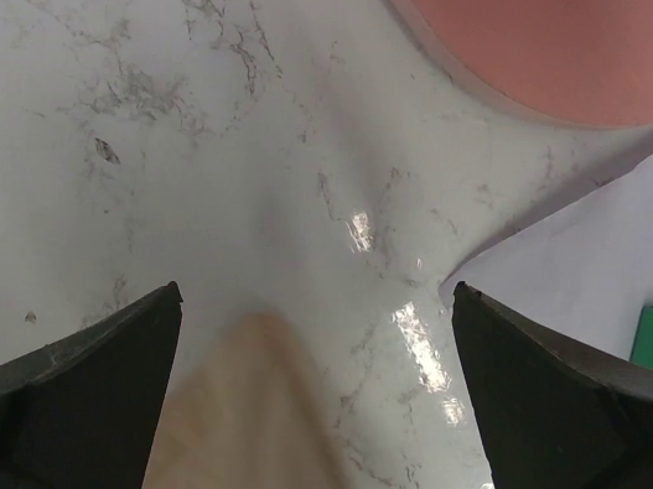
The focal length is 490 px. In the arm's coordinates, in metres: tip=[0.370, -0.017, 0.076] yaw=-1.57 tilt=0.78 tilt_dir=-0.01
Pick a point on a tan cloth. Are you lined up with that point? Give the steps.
Tan cloth: at (244, 456)
Going straight down, the gripper lands at: (315, 266)
Offset right in the picture ≈ -0.034 m
Offset up in the picture ≈ -0.088 m
Picture right, in the arm's axes = (cos(yaw), sin(yaw)) = (cos(-1.57), sin(-1.57)) = (0.001, -1.000)
Picture up, in the arm's axes = (-sin(yaw), cos(yaw)) = (1.000, 0.001)
Move = offset right · picture right + offset up · picture up = -0.034 · (0.001, -1.000) + (-0.088) · (1.000, 0.001) = (-0.088, 0.034) m
Target = tip + move = (0.370, -0.017) + (-0.088, 0.034) = (0.282, 0.017) m
Distance to move = √((-0.088)² + 0.034²) = 0.094 m
Lined up (within 0.02 m)? 0.094 ≥ 0.02, so no
